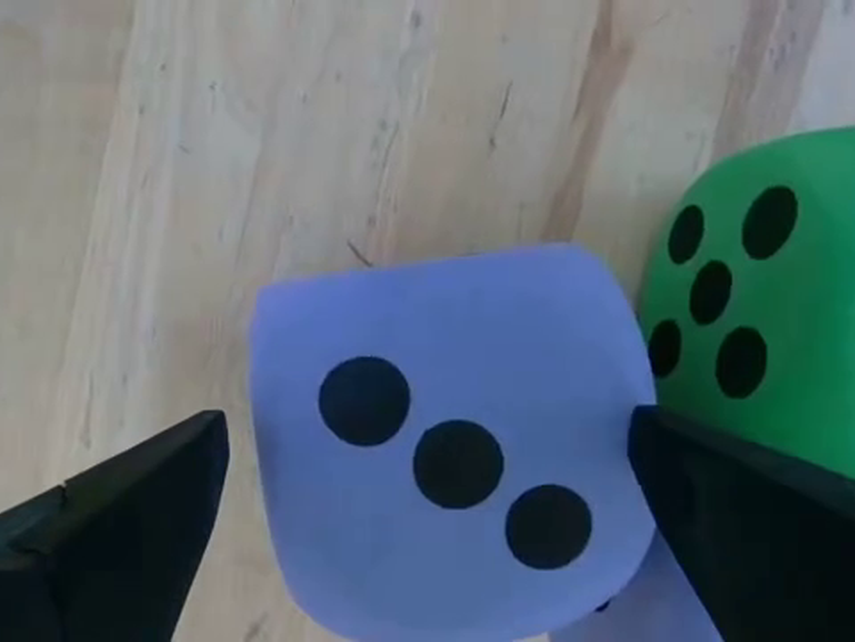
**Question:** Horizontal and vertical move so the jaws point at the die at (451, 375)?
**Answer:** right 0.4 centimetres, then up 0.9 centimetres

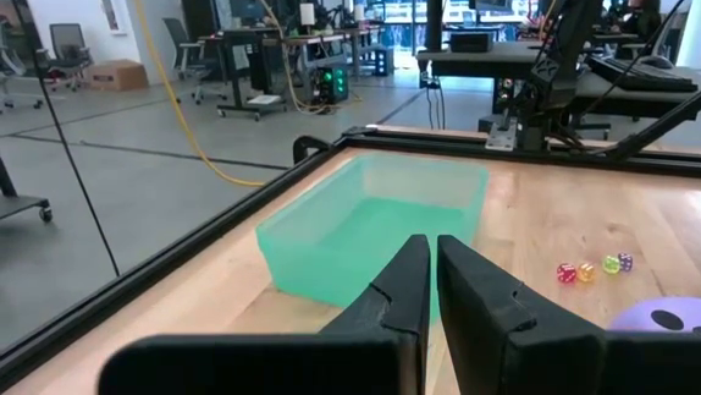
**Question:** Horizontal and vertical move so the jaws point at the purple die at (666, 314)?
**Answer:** right 15.6 centimetres, then down 10.4 centimetres

